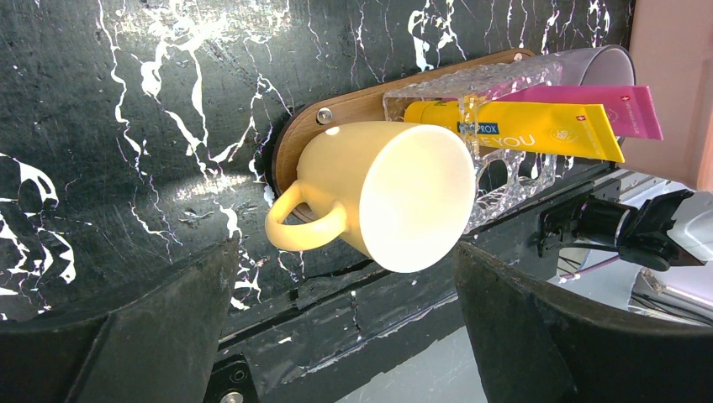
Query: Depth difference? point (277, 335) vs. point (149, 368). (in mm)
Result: 242 millimeters
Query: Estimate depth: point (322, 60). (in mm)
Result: 280 millimeters
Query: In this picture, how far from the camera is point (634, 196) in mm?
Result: 614 millimeters
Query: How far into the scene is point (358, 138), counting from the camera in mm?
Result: 196 millimeters
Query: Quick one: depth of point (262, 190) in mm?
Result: 281 millimeters
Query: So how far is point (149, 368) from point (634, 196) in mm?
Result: 753 millimeters
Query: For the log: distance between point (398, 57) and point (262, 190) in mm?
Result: 163 millimeters
